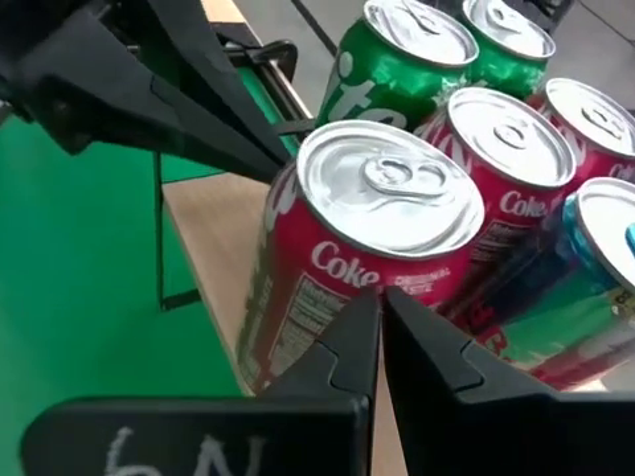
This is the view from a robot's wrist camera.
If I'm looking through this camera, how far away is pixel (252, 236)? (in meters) ~0.250 m
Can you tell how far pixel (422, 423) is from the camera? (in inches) ~2.8 in
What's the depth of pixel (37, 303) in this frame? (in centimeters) ~34.3 cm
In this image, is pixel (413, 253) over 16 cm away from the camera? no
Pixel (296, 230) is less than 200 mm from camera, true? yes
